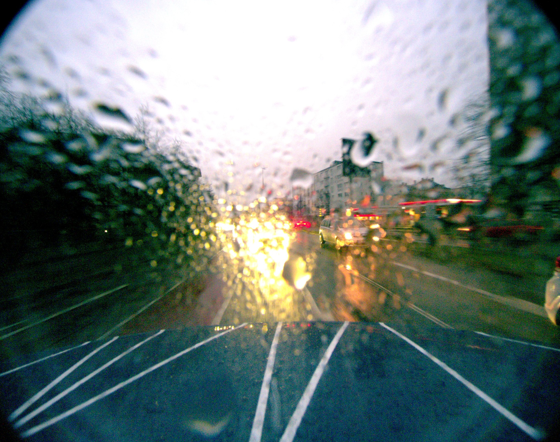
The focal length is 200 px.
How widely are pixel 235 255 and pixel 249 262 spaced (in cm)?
193

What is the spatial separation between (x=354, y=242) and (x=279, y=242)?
14.9 ft

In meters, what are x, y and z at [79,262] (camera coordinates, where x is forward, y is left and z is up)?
(8.65, 8.87, -1.75)

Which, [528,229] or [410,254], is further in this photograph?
[528,229]

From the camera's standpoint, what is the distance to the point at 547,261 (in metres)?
2.13

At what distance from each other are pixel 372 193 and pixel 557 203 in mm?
37962

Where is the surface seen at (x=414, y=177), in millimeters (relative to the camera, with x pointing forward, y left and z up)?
(10492, -7135, 2454)

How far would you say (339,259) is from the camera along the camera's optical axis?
385 inches

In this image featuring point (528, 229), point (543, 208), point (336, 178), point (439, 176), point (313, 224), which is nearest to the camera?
point (439, 176)

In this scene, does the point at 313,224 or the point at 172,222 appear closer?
the point at 172,222

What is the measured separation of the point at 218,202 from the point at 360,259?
143 feet

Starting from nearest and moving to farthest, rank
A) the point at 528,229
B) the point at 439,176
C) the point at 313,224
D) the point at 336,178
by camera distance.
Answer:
1. the point at 439,176
2. the point at 528,229
3. the point at 336,178
4. the point at 313,224

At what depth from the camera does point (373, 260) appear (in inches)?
445

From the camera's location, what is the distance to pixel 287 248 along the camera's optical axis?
12176 millimetres

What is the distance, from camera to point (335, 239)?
9.91m

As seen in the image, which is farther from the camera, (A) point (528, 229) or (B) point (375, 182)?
(A) point (528, 229)

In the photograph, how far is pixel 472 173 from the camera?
19.8 metres

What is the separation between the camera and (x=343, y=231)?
996 centimetres

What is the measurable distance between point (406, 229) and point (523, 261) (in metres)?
9.41

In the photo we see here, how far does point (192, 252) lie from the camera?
11.7 m

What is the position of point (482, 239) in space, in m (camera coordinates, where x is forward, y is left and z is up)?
(14.14, -14.48, -1.18)

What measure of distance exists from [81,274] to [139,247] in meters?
7.84

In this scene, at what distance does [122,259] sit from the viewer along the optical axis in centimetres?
962
